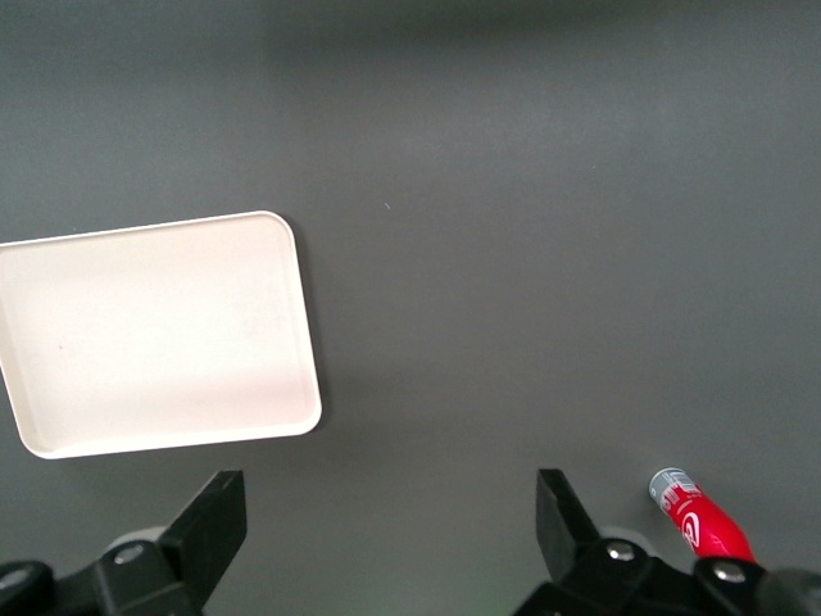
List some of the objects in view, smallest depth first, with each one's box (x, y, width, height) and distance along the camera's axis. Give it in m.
1. red bottle: [649, 468, 107, 94], 0.495 m
2. white rectangular tray: [0, 212, 321, 246], 0.585 m

